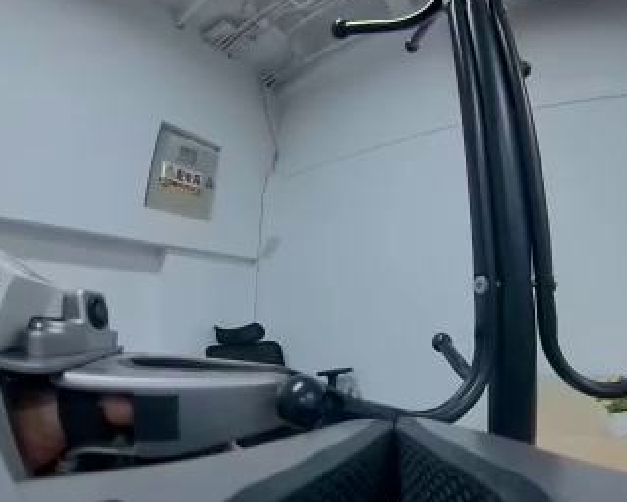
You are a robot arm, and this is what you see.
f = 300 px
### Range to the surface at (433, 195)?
The camera is 151 centimetres from the surface at (433, 195).

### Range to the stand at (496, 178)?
The camera is 16 centimetres from the stand at (496, 178).

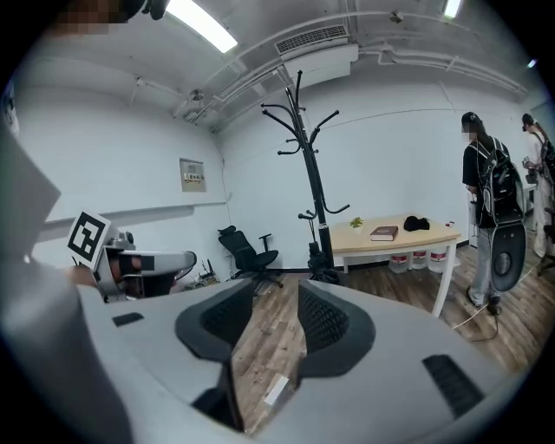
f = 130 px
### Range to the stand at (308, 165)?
The camera is 57 centimetres from the stand at (308, 165).

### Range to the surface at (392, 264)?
The camera is 131 centimetres from the surface at (392, 264).

